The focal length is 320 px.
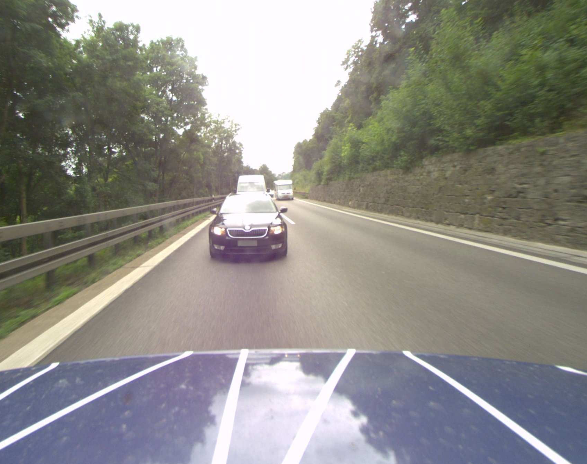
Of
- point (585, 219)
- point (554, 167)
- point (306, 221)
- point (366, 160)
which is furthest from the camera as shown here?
point (366, 160)

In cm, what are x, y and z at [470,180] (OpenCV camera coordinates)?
(560, -175, 1112)

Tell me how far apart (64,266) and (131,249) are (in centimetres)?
375

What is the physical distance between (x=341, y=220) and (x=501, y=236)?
717cm

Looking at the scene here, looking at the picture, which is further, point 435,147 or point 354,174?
point 354,174

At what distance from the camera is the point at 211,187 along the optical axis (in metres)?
54.9

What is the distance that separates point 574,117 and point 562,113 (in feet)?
2.14

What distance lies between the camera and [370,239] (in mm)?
10273

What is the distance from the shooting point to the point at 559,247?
26.4ft

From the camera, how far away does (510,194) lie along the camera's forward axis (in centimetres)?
945

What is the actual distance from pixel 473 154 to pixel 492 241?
3.26 meters

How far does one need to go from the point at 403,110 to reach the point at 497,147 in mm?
5837

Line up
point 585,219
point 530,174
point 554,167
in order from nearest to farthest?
point 585,219 → point 554,167 → point 530,174

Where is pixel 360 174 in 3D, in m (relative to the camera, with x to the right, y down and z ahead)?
(4.32, -3.92, 21.81)

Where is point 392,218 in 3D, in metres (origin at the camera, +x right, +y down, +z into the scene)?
(4.49, -0.70, 15.85)

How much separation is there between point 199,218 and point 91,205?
5.33m

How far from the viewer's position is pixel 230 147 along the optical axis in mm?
59691

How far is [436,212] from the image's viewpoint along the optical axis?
41.6 feet

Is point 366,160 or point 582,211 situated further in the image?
point 366,160

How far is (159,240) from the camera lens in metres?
10.2

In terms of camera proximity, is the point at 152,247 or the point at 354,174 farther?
the point at 354,174

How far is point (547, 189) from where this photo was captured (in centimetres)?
841

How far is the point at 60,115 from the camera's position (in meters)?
11.8
